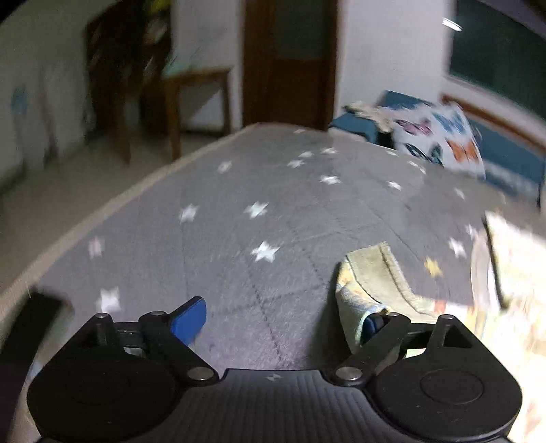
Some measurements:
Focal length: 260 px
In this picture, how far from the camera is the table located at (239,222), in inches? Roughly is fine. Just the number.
10

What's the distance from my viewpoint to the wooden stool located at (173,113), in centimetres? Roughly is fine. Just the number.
151

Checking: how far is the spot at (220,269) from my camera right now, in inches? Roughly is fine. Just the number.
8

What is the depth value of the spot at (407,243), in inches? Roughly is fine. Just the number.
9

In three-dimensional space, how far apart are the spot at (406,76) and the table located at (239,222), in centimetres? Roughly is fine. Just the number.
183

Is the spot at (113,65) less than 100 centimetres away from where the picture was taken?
no

